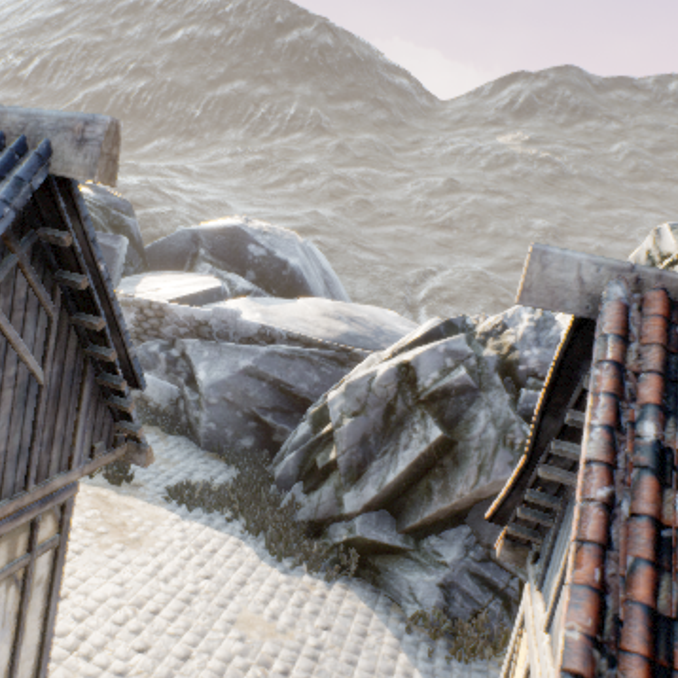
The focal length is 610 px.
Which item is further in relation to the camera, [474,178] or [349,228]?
[474,178]

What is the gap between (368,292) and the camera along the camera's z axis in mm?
42383

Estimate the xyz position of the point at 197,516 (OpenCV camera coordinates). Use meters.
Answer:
(-2.76, 3.39, 11.51)

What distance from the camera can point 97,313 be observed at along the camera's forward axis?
188 inches

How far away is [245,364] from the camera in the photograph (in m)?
15.1

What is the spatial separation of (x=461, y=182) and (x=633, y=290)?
7370 centimetres

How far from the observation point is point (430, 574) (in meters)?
10.6

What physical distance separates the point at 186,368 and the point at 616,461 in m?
13.9

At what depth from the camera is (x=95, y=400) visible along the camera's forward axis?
18.2ft

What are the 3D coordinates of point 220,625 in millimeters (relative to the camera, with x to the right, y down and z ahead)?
(-1734, 4096, 8678)

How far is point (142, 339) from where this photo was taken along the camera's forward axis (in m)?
16.9

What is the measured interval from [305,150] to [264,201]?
21.1m

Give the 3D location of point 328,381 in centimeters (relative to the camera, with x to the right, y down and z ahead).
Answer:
(-35, 106, 1569)

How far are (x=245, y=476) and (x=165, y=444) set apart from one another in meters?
2.43

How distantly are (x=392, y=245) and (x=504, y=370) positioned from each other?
1740 inches

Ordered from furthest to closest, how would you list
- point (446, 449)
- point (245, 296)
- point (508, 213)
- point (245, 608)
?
point (508, 213), point (245, 296), point (446, 449), point (245, 608)

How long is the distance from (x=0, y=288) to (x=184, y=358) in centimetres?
1213

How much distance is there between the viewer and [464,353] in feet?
39.4

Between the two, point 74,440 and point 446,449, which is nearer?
point 74,440

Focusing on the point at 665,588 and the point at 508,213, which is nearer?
the point at 665,588

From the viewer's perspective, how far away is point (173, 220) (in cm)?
4178

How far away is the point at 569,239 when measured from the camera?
6372 centimetres

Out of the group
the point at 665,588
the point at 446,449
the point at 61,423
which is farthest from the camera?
the point at 446,449
